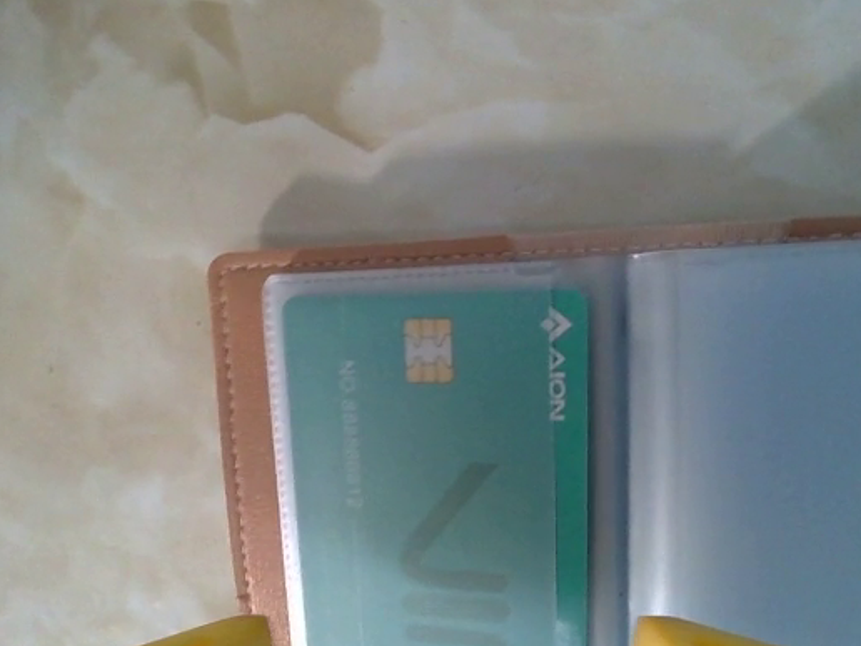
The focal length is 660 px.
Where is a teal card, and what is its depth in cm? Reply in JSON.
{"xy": [438, 414], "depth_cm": 11.5}
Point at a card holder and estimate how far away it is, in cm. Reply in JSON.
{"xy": [407, 611], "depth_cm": 12.3}
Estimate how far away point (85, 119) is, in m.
0.13
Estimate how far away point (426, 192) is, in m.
0.12
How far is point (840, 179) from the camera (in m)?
0.10
